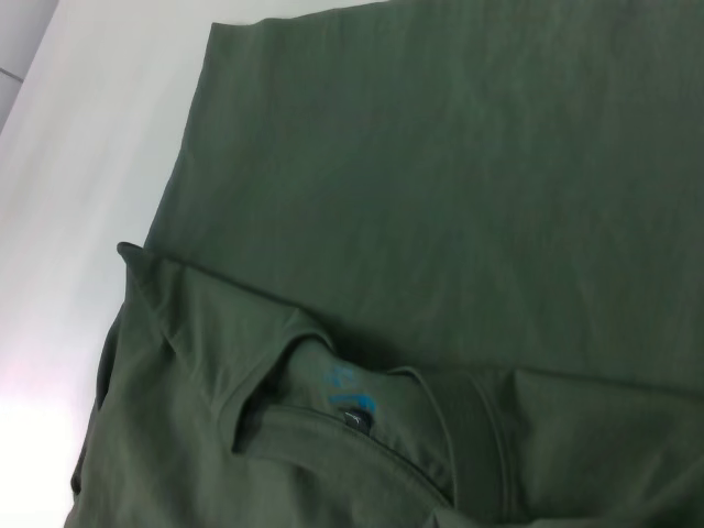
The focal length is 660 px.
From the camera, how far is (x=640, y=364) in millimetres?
278

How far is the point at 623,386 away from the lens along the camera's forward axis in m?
0.28

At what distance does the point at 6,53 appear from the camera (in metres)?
0.84

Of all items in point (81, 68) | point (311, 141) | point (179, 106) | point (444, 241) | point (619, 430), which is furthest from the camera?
point (81, 68)

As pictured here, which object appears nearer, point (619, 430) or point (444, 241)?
point (619, 430)

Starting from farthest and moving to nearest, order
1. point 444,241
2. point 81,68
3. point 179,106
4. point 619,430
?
1. point 81,68
2. point 179,106
3. point 444,241
4. point 619,430

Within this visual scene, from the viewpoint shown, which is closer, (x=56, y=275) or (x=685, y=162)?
(x=685, y=162)

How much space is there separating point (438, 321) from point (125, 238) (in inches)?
13.29

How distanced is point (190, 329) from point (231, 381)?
61 mm

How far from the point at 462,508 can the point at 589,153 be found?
175mm

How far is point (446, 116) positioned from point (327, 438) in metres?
0.19

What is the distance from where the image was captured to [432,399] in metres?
0.32

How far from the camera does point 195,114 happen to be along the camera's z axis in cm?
56.3

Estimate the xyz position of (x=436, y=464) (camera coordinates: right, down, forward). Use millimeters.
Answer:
(36, 93, 315)

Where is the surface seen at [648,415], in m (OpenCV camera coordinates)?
(0.116, 0.059, 0.269)

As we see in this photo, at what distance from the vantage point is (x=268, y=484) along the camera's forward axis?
0.38 meters

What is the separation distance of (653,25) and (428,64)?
0.431 feet

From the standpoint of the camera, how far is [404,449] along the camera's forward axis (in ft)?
1.08

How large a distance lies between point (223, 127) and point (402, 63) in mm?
160

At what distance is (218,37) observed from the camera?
0.56 meters

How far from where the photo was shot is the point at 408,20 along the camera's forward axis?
0.43 meters

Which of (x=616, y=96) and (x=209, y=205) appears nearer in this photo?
(x=616, y=96)

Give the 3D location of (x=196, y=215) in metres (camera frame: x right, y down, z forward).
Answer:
(-0.119, -0.038, 0.488)
